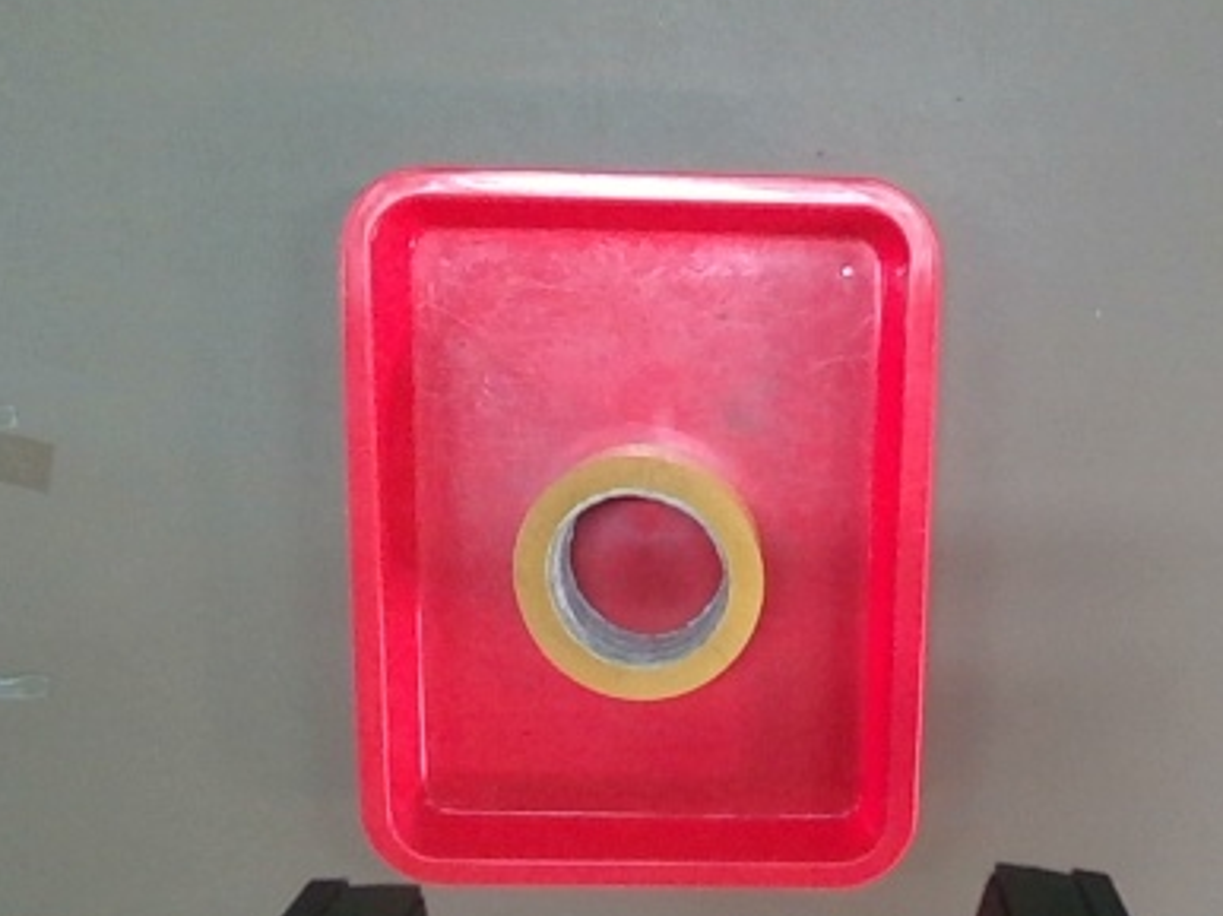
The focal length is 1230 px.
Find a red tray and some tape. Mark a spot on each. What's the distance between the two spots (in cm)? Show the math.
Red tray: at (685, 362), depth ≈ 57.8 cm
Tape: at (622, 664), depth ≈ 55.0 cm
Offset across the image ≈ 14.1 cm
Depth offset = 57.8 − 55.0 = 2.8 cm
Distance = √(offset across the image² + depth offset²) = √(14.1² + 2.8²) = 14.4 cm
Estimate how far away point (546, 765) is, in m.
0.61
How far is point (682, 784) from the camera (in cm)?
61.3
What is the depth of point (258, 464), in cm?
58.1
